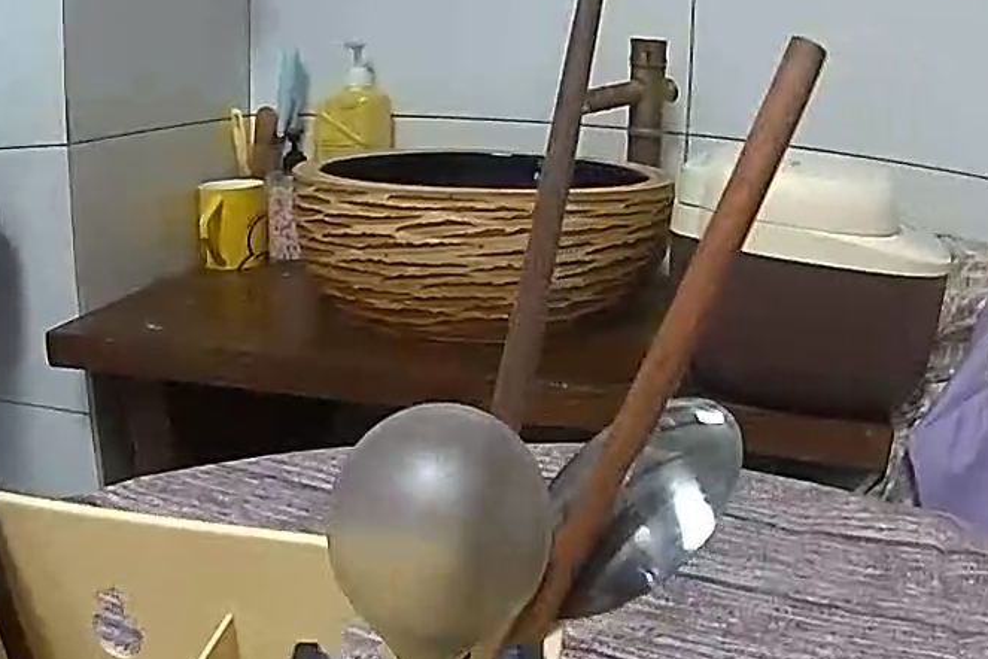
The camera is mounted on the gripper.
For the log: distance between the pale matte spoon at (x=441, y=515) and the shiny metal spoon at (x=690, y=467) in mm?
Somewhere around 46 mm.
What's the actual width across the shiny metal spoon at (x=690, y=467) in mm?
17 mm, roughly.
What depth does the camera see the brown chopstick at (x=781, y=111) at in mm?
Around 133 mm.
